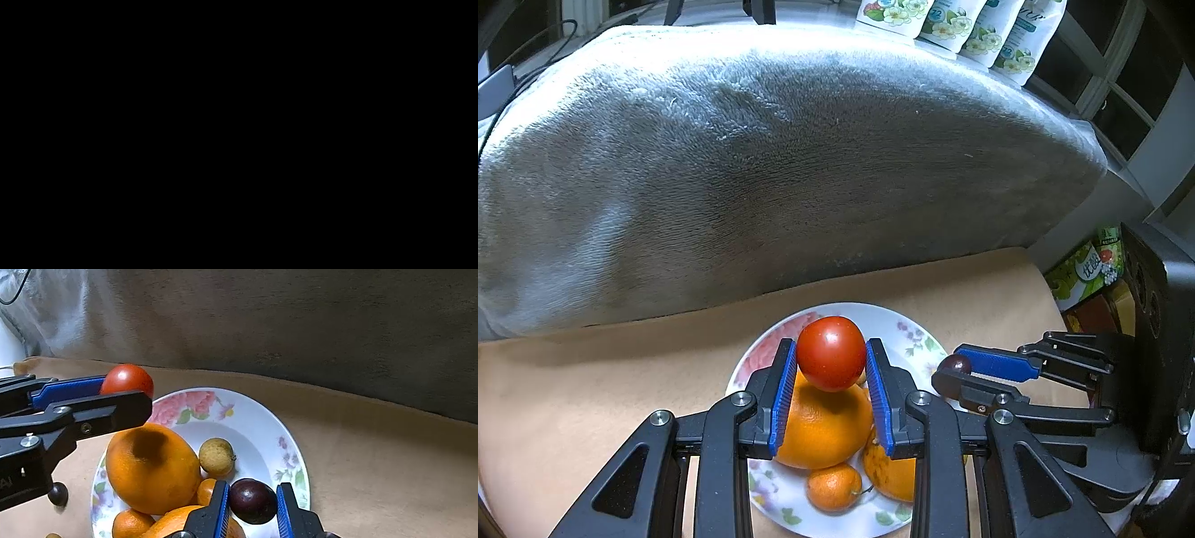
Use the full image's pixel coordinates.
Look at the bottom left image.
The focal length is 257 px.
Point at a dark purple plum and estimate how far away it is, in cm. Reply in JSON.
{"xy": [252, 501], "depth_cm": 11.0}
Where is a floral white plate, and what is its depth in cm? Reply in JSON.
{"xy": [269, 428], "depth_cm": 17.8}
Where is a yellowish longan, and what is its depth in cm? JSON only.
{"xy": [215, 456], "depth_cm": 18.0}
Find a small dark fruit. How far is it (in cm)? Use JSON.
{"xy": [58, 493], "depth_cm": 21.7}
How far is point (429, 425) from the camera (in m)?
0.16
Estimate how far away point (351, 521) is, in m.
0.16
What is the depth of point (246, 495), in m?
0.11
